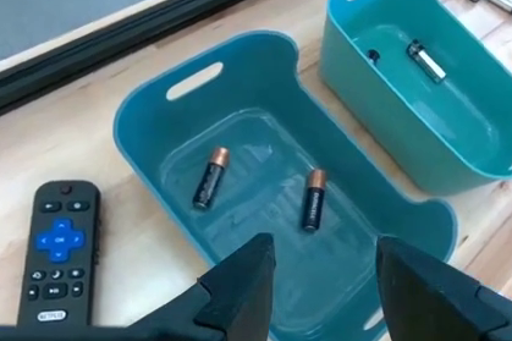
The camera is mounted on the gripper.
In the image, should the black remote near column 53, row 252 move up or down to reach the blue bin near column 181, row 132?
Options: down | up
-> up
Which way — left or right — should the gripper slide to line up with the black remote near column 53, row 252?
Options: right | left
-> left
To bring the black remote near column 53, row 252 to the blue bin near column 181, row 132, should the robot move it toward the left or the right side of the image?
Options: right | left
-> right
